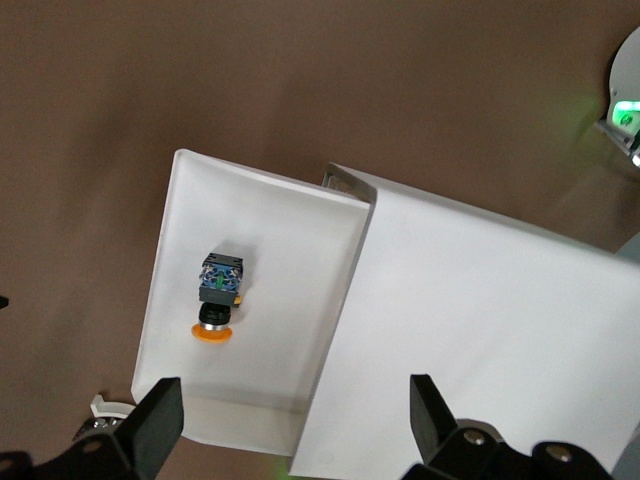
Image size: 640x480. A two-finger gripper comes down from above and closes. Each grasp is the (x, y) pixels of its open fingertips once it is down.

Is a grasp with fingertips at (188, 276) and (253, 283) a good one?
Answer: Yes

